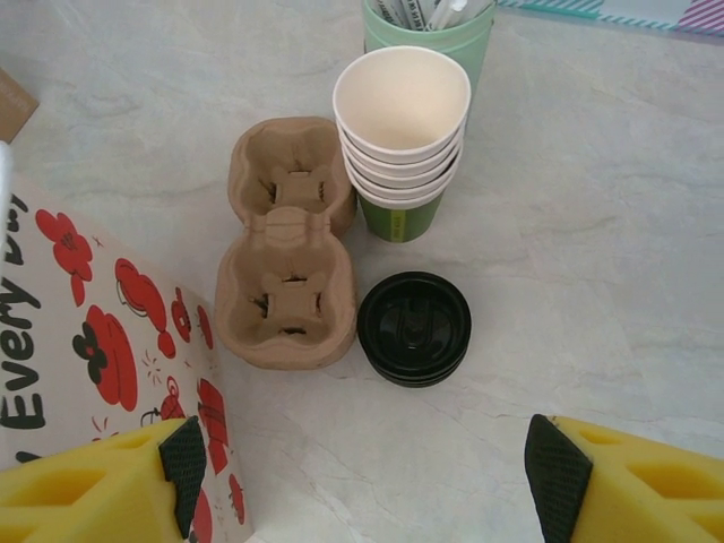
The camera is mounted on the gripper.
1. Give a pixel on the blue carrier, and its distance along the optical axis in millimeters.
I can't spot any blue carrier.
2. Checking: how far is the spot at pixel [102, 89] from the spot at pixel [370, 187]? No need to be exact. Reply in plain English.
That's roughly 421 mm.
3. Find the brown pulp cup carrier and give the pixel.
[285, 273]
